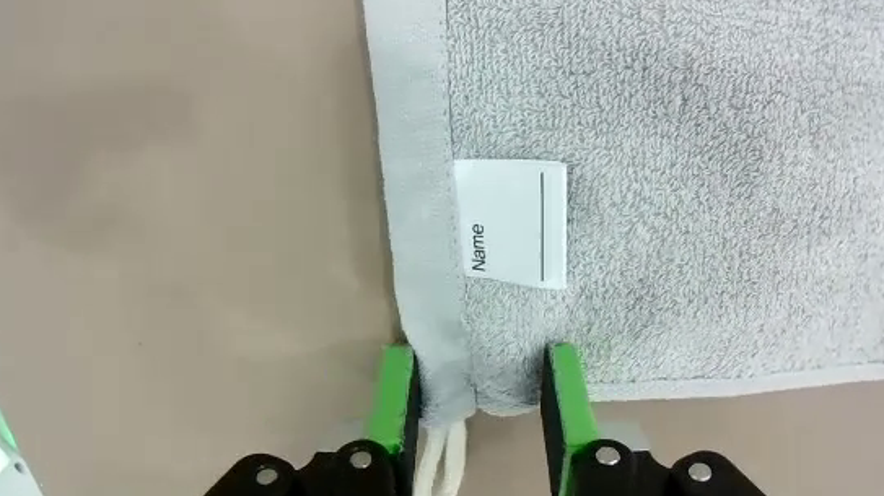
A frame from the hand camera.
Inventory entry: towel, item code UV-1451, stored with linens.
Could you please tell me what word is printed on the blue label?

The label is actually white rather than blue, and the word printed on it is "Name".

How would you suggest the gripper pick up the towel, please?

Please close the jaws gently on the corner between them and lift slowly so the fabric doesn't slip.

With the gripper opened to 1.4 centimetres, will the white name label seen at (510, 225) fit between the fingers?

no

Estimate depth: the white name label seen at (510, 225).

Around 14.5 centimetres.

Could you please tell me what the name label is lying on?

On the grey towel.

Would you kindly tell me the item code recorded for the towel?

The item code recorded for the towel is UV-1451.

